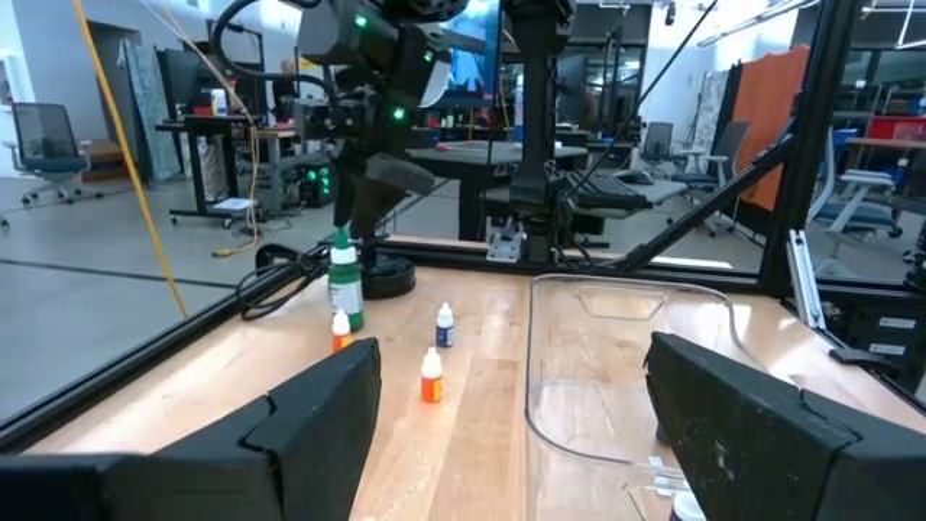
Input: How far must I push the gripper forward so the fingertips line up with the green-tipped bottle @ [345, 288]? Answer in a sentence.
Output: Ignoring sideways offset, the green-tipped bottle @ [345, 288] is ahead of the fingertips along the gripper's pointing direction by 37.8cm.
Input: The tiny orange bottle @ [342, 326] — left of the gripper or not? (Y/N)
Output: Y
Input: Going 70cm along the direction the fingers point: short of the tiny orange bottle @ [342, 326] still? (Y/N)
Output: N
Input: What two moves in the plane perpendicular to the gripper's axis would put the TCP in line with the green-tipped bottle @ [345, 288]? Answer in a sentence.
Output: The sideways and vertical offset from the gripper's axis to the green-tipped bottle @ [345, 288] is 14.5cm left and 14.4cm down.
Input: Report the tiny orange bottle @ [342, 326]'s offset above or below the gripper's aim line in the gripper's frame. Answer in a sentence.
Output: The TCP, moving up or down in gripper coordinates to center on the tiny orange bottle @ [342, 326], needs to go 16.4cm down.
